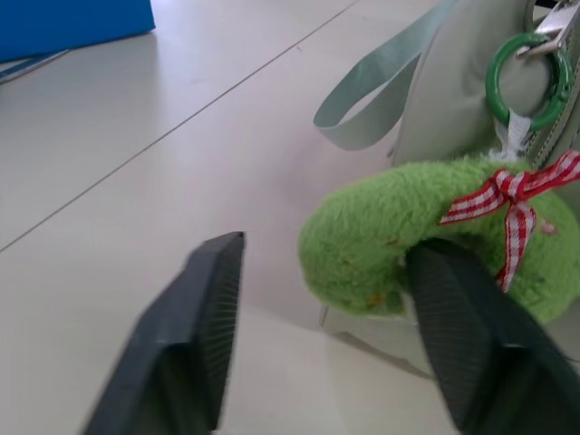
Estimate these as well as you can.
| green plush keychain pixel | [425, 230] |
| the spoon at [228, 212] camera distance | Not visible |
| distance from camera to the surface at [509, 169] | 8.0cm |
